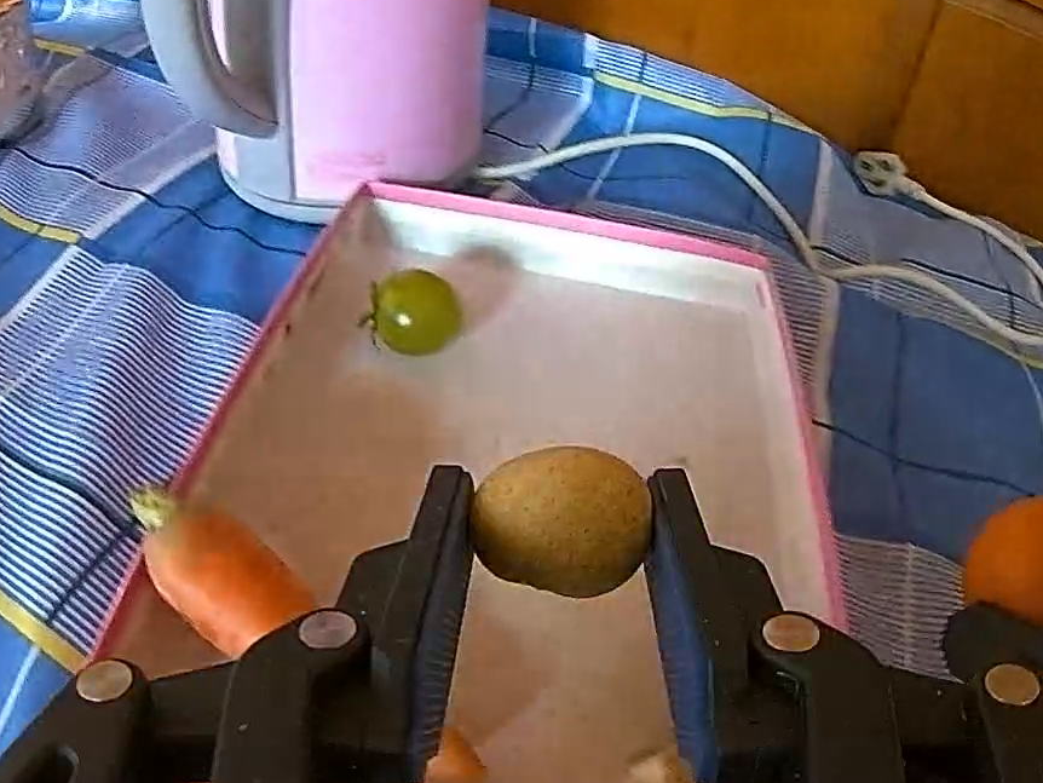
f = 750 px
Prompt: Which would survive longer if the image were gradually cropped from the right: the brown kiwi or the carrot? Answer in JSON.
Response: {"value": "the carrot"}

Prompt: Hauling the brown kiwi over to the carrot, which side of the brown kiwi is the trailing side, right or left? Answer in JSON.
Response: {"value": "right"}

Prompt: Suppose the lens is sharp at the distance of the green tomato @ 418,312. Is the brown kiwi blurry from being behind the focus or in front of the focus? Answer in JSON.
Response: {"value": "in front of the focus"}

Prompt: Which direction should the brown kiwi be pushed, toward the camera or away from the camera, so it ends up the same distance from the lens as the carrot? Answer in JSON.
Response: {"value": "away from the camera"}

